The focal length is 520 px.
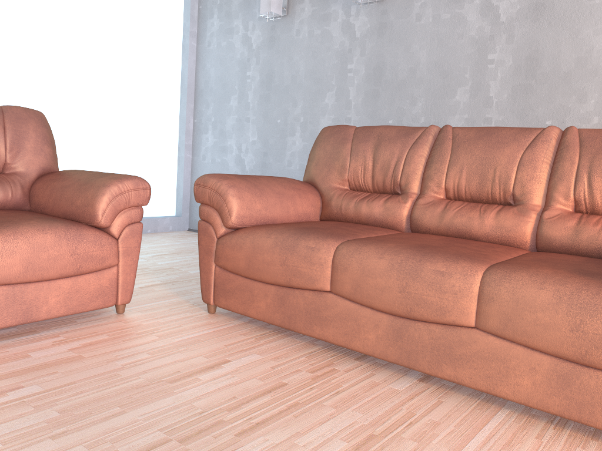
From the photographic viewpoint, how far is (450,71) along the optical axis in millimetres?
3436

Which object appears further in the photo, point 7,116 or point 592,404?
point 7,116

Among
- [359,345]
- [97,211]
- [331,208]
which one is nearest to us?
[359,345]

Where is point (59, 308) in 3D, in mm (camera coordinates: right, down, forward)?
(-966, 332, 2081)

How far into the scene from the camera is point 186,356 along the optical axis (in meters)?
1.91

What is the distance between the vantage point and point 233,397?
5.25 feet

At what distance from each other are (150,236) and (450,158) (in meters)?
2.98

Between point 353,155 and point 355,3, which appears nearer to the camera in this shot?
point 353,155

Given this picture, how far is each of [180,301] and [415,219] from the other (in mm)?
1221

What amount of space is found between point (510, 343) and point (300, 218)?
130 cm

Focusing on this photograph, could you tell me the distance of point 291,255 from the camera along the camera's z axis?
2068 mm

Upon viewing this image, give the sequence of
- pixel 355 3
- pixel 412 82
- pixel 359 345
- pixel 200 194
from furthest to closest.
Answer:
pixel 355 3 → pixel 412 82 → pixel 200 194 → pixel 359 345

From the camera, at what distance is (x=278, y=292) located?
2.15 metres

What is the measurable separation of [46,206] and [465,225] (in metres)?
1.88

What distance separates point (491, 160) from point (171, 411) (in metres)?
1.66

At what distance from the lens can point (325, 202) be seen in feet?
8.99

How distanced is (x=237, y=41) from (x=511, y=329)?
380 centimetres

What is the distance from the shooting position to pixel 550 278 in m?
1.54

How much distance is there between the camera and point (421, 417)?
1554 millimetres

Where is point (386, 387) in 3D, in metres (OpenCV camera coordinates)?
(0.29, 0.55, 1.76)

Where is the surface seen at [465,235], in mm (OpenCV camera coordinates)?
(706, 42, 2241)

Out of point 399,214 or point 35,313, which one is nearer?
point 35,313

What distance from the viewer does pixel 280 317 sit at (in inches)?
84.4
